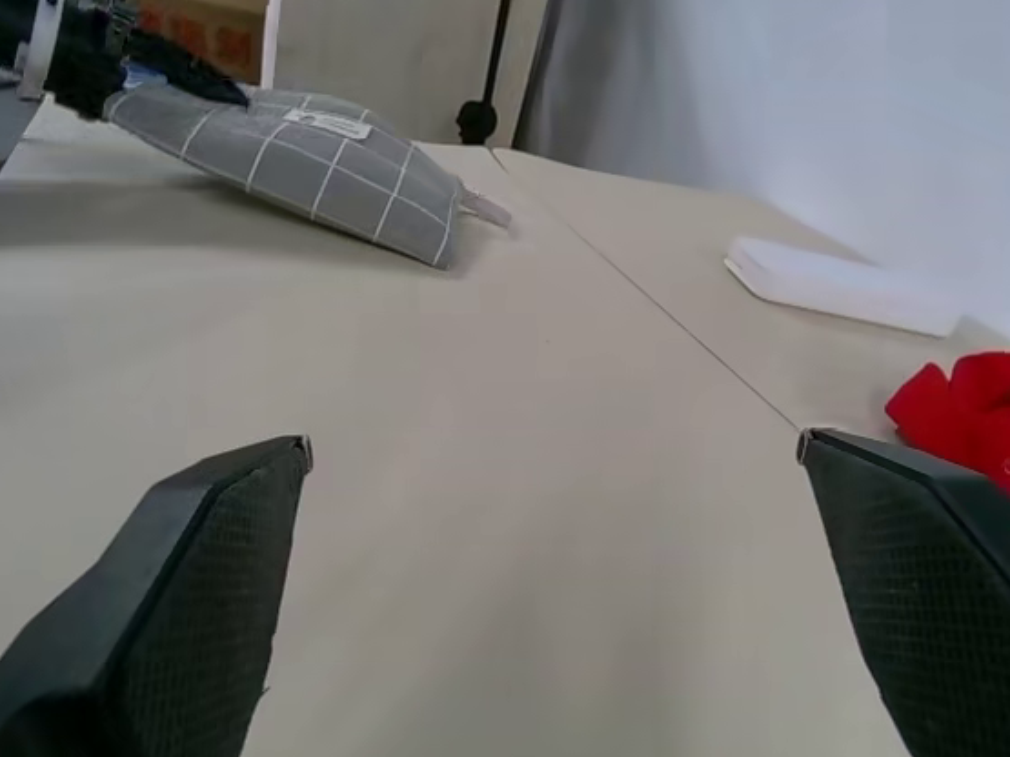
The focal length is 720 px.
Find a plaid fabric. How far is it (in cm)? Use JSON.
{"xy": [315, 155], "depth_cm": 42.3}
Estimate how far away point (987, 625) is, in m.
0.064
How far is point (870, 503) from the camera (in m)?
0.085
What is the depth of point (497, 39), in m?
1.005
